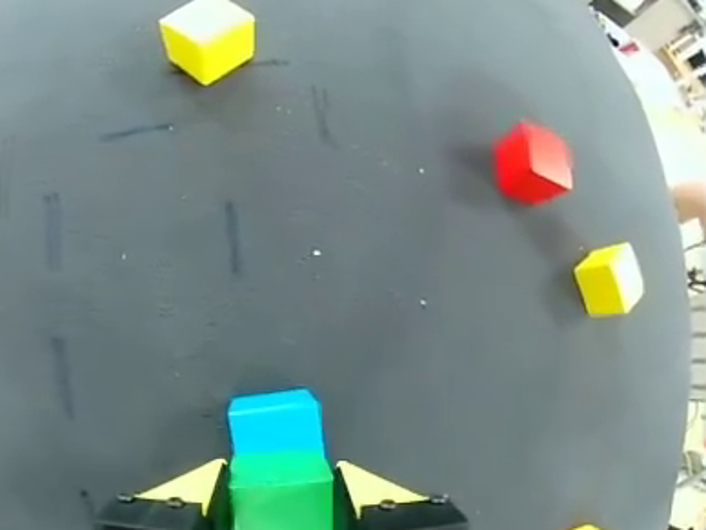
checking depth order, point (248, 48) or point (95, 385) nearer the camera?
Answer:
point (95, 385)
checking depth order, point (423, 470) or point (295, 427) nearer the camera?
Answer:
point (295, 427)
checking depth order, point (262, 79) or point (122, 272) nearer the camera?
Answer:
point (122, 272)
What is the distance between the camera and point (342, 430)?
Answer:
~15.1 cm
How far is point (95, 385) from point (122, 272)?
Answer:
~5.0 cm
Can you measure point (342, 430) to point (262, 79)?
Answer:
~16.9 cm
